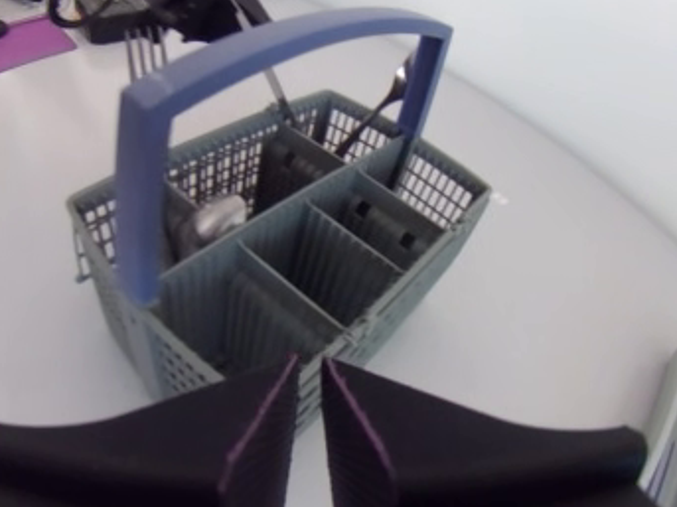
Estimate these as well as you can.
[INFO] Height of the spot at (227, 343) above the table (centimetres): 2.7
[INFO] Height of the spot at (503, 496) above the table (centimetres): 23.2
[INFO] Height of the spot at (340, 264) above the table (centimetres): 7.3
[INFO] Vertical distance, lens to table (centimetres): 27.2
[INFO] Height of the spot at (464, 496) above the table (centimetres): 23.2
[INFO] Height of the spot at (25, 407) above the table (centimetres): 0.0
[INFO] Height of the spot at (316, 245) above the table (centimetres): 7.4
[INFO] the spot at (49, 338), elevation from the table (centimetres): 0.0
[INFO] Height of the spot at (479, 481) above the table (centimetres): 23.3
